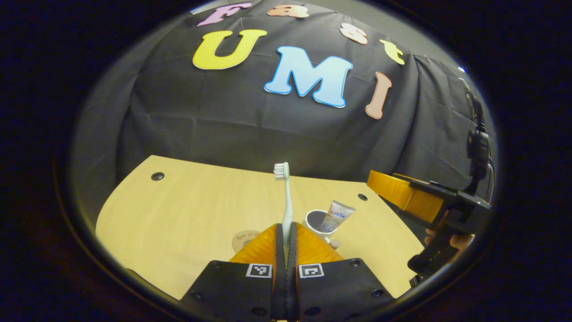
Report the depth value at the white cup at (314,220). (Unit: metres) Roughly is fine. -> 0.33
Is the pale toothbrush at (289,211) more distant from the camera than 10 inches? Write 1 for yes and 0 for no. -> 0
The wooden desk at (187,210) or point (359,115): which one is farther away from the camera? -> point (359,115)
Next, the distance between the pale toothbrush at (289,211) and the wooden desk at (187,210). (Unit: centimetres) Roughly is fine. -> 35
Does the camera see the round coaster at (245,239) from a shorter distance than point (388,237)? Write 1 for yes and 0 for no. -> 1
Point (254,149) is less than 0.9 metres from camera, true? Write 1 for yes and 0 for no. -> 1
